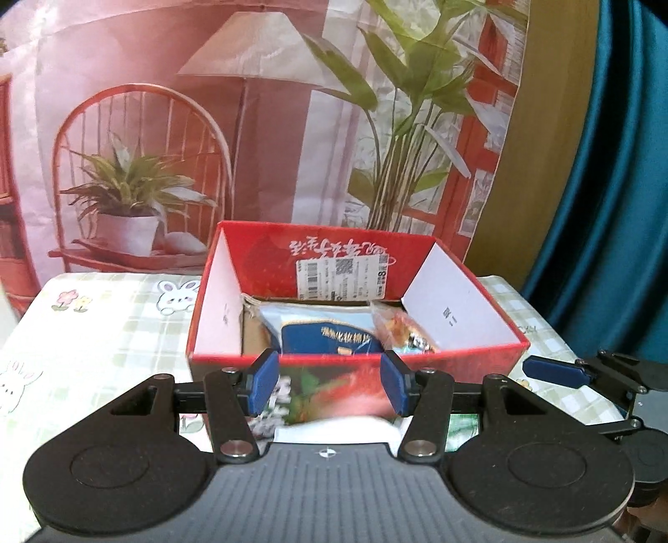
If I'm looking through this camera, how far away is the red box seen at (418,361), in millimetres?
215mm
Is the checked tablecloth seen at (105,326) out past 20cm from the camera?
yes
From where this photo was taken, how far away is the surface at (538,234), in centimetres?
64.4cm
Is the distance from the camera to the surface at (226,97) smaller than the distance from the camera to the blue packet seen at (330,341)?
no
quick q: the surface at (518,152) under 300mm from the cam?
no
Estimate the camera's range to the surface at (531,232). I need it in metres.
0.638m
